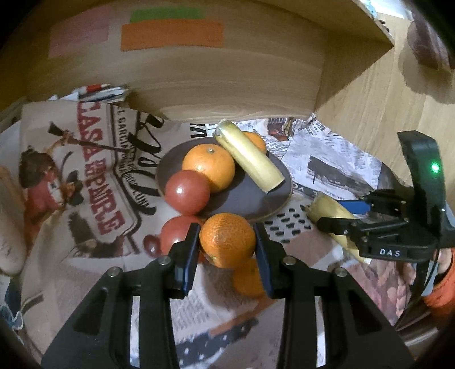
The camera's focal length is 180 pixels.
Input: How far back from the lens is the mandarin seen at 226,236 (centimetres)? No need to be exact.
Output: 9
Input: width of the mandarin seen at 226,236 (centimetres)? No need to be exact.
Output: 3
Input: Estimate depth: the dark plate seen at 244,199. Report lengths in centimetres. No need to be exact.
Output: 23
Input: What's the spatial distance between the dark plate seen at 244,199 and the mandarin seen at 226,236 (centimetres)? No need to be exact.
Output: 13
